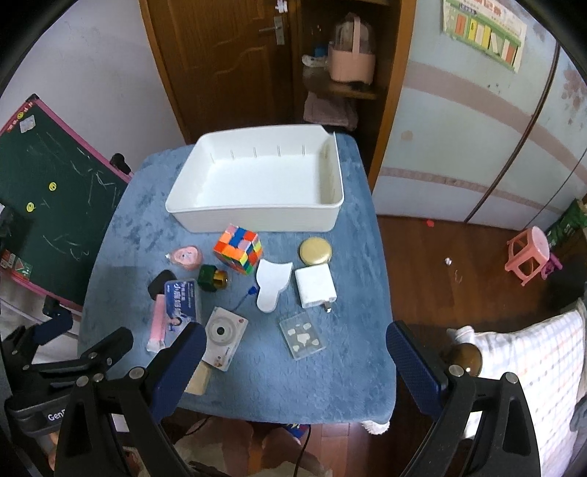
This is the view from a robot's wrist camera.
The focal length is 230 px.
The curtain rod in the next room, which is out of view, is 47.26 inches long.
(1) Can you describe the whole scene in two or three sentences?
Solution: Seen from above, a table with a blue cover holds an empty white bin and an assortment of small objects, including a colourful puzzle cube. Black robot arms reach in from the lower part of the view. Around the table are a chalkboard, a wooden door, an open cabinet, a small pink stool and part of a bed or cushion with a patterned white cover.
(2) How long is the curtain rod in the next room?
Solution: The curtain rod is 47.26 inches long.
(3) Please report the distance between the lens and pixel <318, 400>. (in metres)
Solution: approximately 0.276 meters
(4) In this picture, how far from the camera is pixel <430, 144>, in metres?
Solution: approximately 0.737 meters
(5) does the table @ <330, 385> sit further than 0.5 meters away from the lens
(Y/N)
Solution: N
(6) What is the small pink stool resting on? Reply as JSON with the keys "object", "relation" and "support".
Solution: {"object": "small pink stool", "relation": "on", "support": "brown floor"}
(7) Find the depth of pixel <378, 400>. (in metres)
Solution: approximately 0.270 meters
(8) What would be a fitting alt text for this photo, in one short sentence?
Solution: Overhead view of black robot arms around a blue-covered table with a white bin and small objects.
